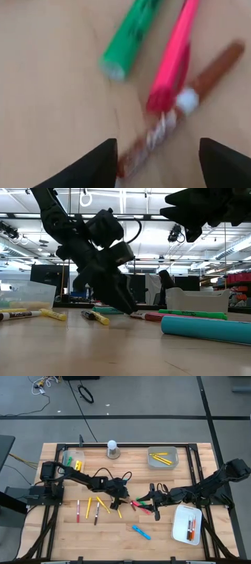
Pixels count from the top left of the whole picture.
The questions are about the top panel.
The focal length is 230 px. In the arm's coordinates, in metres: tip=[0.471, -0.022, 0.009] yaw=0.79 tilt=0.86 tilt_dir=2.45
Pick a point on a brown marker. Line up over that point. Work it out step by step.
Brown marker: at (183, 104)
Spot straight below the gripper: (161, 156)
Offset right in the image ≈ 0.014 m
Offset up in the image ≈ 0.025 m
Image right, in the arm's axes = (cos(yaw), sin(yaw)) = (cos(0.79), sin(0.79)) = (0.704, 0.710)
Image up, in the arm's axes = (-sin(yaw), cos(yaw)) = (-0.710, 0.704)
Move = offset right × image right + offset up × image up = 0.014 × (0.704, 0.710) + 0.025 × (-0.710, 0.704) = (-0.008, 0.028) m
Target = tip + move = (0.471, -0.022) + (-0.008, 0.028) = (0.463, 0.006) m
Distance to move = √((-0.008)² + 0.028²) = 0.029 m
Lined up already (within 0.02 m)? 0.029 ≥ 0.02, so no
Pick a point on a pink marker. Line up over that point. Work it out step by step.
Pink marker: at (176, 49)
Spot straight below the gripper: (161, 156)
Offset right in the image ≈ 0.012 m
Offset up in the image ≈ 0.056 m
Image right, in the arm's axes = (cos(yaw), sin(yaw)) = (cos(0.79), sin(0.79)) = (0.704, 0.710)
Image up, in the arm's axes = (-sin(yaw), cos(yaw)) = (-0.710, 0.704)
Move = offset right × image right + offset up × image up = 0.012 × (0.704, 0.710) + 0.056 × (-0.710, 0.704) = (-0.031, 0.048) m
Target = tip + move = (0.471, -0.022) + (-0.031, 0.048) = (0.440, 0.026) m
Distance to move = √((-0.031)² + 0.048²) = 0.057 m
Lined up already (within 0.02 m)? 0.057 ≥ 0.02, so no
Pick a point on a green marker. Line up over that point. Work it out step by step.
Green marker: at (134, 28)
Spot straight below the gripper: (161, 156)
Offset right in the image ≈ -0.012 m
Offset up in the image ≈ 0.076 m
Image right, in the arm's axes = (cos(yaw), sin(yaw)) = (cos(0.79), sin(0.79)) = (0.704, 0.710)
Image up, in the arm's axes = (-sin(yaw), cos(yaw)) = (-0.710, 0.704)
Move = offset right × image right + offset up × image up = -0.012 × (0.704, 0.710) + 0.076 × (-0.710, 0.704) = (-0.062, 0.045) m
Target = tip + move = (0.471, -0.022) + (-0.062, 0.045) = (0.409, 0.023) m
Distance to move = √((-0.062)² + 0.045²) = 0.077 m
Lined up already (within 0.02 m)? 0.077 ≥ 0.02, so no
